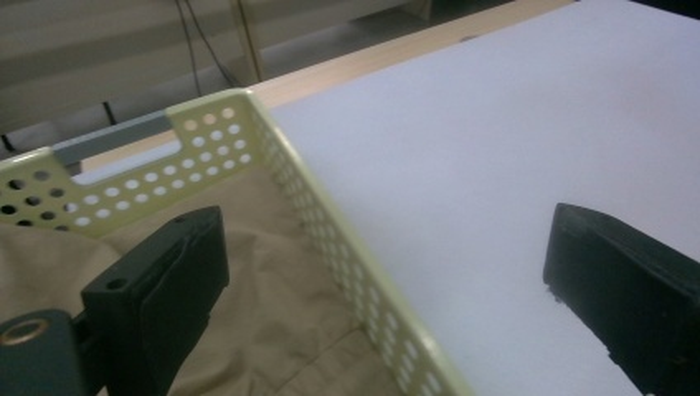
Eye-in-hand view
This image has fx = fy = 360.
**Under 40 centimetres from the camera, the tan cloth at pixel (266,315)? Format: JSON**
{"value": true}

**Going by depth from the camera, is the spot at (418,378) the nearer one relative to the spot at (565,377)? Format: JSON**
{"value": true}

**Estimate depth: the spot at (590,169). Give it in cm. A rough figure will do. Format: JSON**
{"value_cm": 32}

